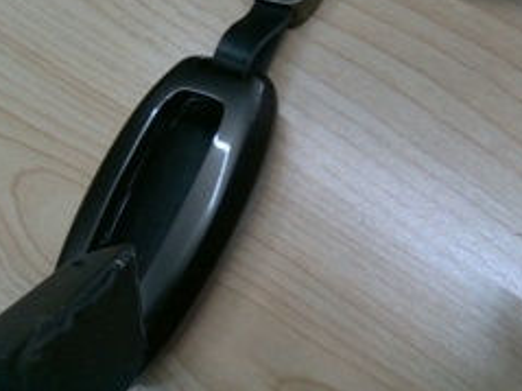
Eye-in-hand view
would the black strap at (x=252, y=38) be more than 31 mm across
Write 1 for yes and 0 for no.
0

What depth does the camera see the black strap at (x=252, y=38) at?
12.9 cm

